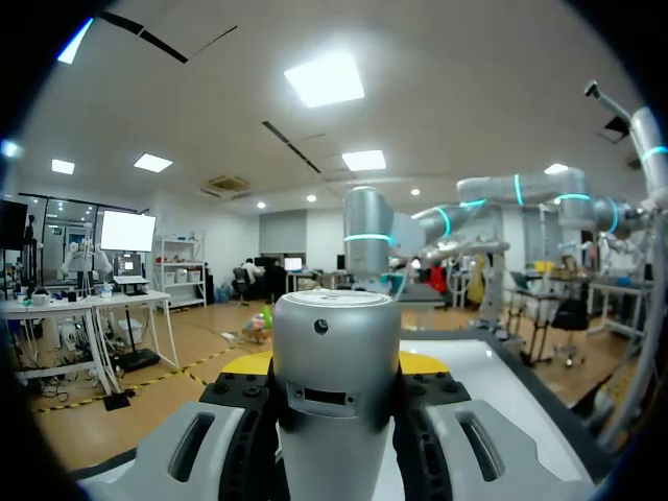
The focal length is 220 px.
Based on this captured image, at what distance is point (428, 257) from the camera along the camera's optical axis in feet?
5.329

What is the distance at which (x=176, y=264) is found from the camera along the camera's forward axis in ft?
11.768

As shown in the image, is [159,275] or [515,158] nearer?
[515,158]

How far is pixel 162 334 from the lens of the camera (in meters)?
2.194

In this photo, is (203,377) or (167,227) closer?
(203,377)

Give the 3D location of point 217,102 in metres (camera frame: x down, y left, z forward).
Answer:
(-1.603, 1.252, 1.605)

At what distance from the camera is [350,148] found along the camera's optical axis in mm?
2902

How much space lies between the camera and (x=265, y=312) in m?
2.672

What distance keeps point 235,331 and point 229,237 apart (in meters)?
3.026

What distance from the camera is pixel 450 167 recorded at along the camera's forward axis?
3.190m

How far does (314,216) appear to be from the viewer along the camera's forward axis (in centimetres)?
528.5

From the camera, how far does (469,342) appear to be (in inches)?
24.14

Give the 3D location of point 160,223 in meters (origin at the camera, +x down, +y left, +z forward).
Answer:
(-0.722, 3.774, 3.509)

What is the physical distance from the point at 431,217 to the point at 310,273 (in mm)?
4543

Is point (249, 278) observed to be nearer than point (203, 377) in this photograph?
No

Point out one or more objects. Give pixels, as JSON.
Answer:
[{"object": "probe", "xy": [336, 346]}]

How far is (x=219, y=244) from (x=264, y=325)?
10.741 ft

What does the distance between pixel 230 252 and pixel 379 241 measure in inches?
213.59
